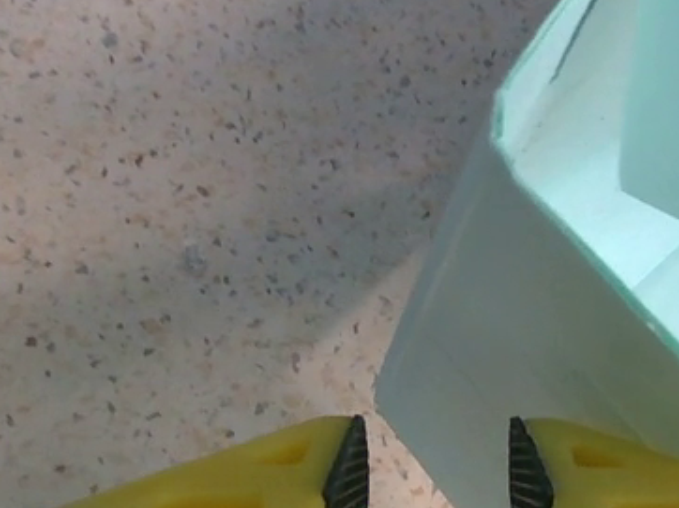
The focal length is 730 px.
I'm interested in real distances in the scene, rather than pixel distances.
Distance, pixel <126, 297> to pixel <130, 59>? Answer in a sentence.
Answer: I get 2.7 inches.
Depth to pixel <2, 310>, please. Tell me briefly.
Answer: 7.2 inches.
What distance separates pixel <156, 60> from pixel <23, 295>? Tell me briefly.
Answer: roughly 2.9 inches
